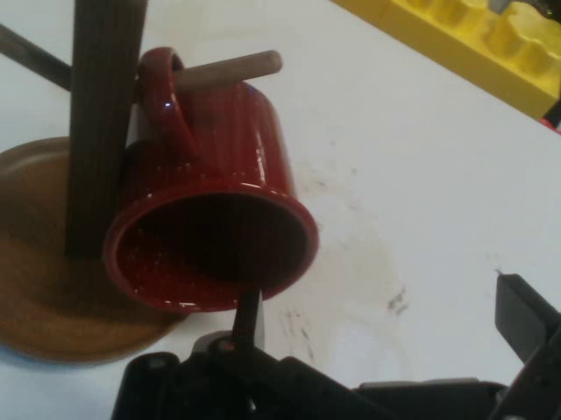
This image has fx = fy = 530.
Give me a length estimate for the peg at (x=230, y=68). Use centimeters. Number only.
4.6
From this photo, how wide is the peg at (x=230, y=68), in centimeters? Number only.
1.0
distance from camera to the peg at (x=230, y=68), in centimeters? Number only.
22.0
